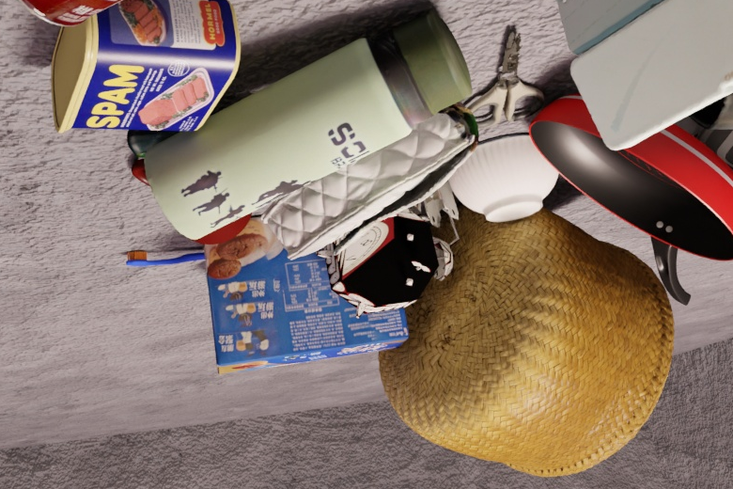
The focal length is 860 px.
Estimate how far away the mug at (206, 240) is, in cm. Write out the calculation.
Edge pixels: (131, 167), (245, 227)
Physical span across the line of sight ≈ 11.0 cm
Span in the image = sqrt((245 - 131)^2 + (227 - 167)^2) = 129 px
Depth = focal length * physical span / span in the image = 860 * 11.0 / 129 = 73.3 cm
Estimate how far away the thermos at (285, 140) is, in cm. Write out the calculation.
Edge pixels: (157, 204), (458, 47)
Physical span across the line of sight ≈ 24.1 cm
Span in the image = sqrt((458 - 157)^2 + (204 - 47)^2) = 339 px
Depth = focal length * physical span / span in the image = 860 * 24.1 / 339 = 61.1 cm
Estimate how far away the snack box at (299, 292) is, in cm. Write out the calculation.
Edge pixels: (210, 313), (404, 313)
Physical span across the line of sight ≈ 21.2 cm
Span in the image = 404 - 210 = 194 px
Depth = focal length * physical span / span in the image = 860 * 21.2 / 194 = 94.0 cm
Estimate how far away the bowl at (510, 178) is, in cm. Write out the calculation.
Edge pixels: (530, 136), (469, 209)
Physical span across the line of sight ≈ 9.8 cm
Span in the image = sqrt((530 - 469)^2 + (209 - 136)^2) = 95 px
Depth = focal length * physical span / span in the image = 860 * 9.8 / 95 = 88.7 cm
